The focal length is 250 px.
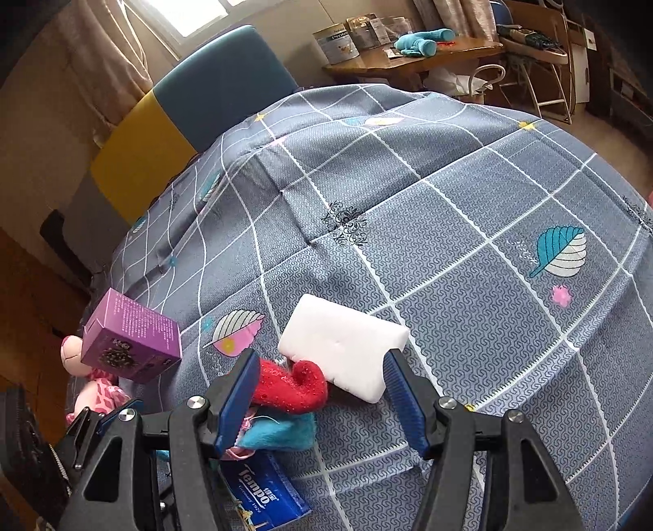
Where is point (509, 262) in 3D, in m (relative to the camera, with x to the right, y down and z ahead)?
(0.156, -0.019, 0.164)

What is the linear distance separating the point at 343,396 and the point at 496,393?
0.114 meters

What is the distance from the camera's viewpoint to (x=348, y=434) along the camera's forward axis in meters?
0.163

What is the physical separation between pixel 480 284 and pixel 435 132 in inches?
8.42

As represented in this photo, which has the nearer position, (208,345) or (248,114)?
(208,345)

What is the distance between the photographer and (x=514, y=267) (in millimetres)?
160

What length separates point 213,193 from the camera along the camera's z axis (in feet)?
1.344

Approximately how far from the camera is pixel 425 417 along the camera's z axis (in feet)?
0.225

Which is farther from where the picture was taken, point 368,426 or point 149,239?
point 149,239

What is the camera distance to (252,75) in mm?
533

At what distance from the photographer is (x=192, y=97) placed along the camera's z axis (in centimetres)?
52.7

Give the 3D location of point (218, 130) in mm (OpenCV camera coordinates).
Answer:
(-313, -474, 617)

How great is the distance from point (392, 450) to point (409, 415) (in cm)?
9.6

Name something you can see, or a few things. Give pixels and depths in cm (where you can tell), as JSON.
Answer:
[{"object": "pink spotted plush doll", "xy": [98, 392]}, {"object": "blue Tempo tissue pack", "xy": [261, 494], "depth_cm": 13.6}, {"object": "white sponge block", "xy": [343, 347], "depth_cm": 17.7}, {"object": "wooden desk", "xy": [410, 62]}]

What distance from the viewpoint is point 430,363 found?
162mm

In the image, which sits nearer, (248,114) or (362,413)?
(362,413)

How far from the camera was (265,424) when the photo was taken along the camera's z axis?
0.150 metres

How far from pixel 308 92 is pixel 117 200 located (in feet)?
2.461
